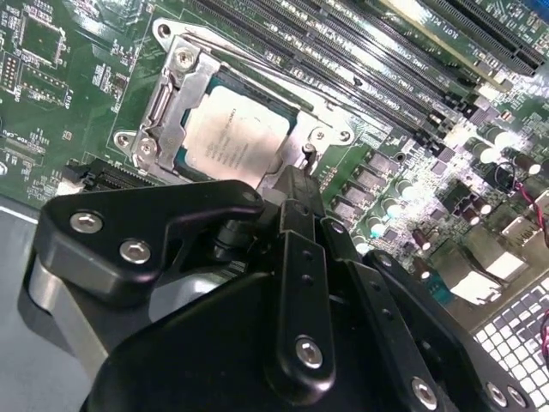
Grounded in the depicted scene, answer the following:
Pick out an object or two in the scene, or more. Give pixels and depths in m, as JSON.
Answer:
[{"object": "cpu", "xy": [232, 142], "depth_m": 0.162}]

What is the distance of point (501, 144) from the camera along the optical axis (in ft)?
0.537

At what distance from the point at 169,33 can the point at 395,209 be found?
139mm

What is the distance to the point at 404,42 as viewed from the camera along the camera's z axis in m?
0.147

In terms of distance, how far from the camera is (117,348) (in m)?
0.059

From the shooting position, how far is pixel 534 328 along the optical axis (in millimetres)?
162

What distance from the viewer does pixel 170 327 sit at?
6.5 centimetres

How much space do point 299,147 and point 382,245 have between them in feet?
0.271

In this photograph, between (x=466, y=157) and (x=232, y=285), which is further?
(x=466, y=157)

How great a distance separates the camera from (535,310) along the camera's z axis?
166 mm

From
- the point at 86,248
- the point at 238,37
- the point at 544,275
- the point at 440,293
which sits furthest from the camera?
the point at 440,293

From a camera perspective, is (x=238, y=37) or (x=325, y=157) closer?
(x=238, y=37)

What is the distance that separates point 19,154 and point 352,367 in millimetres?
188

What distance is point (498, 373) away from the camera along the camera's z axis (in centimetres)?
8.8

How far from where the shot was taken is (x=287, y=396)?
0.199ft

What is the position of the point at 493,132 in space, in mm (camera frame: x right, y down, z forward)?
(108, -35, 165)

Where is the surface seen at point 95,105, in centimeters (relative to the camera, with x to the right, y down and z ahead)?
(-8.4, -4.7, 16.0)

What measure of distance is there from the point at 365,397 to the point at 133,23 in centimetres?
15.9
